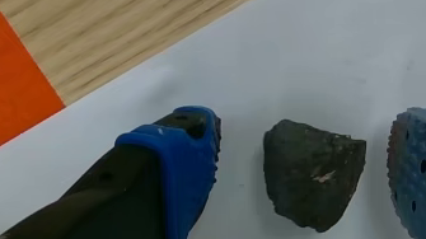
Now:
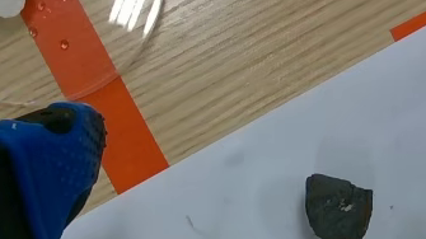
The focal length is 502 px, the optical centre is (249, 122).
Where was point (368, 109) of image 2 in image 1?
[370, 13]
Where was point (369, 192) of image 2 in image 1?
[361, 145]
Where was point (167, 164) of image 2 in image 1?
[61, 104]
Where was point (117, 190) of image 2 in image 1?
out of view
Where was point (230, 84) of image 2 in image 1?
out of view
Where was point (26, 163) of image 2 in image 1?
on the gripper
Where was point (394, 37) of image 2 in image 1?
out of view
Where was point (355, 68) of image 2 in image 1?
out of view
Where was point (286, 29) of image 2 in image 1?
out of view
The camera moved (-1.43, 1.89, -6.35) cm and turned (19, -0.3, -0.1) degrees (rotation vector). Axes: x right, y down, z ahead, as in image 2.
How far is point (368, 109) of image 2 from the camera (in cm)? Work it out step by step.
Match in image 1: (370, 13)
Lens distortion: small
With the camera's turn undone = (370, 13) rotated by (-19, 0.3, 0.1) degrees = (371, 182)
Shift in y = 182 - 109 = 73 px
Pixels from centre = 182 - 122 = 60 px
Depth = (focal length * move down - pixels from centre * move ahead) / shift = (502 * 1.89 - 60 * (-6.35)) / 73 = (948.78 - (-381)) / 73 = 1329.78 / 73 = 18.2 cm
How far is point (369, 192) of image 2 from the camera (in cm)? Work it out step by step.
Match in image 1: (361, 145)
Lens distortion: small
With the camera's turn undone = (361, 145) rotated by (-19, 0.3, 0.1) degrees = (372, 321)
Shift in y = 321 - 192 = 129 px
Pixels from centre = 321 - 122 = 199 px
Depth = (focal length * move down - pixels from centre * move ahead) / shift = (502 * 1.89 - 199 * (-6.35)) / 129 = (948.78 - (-1263.65)) / 129 = 2212.43 / 129 = 17.2 cm
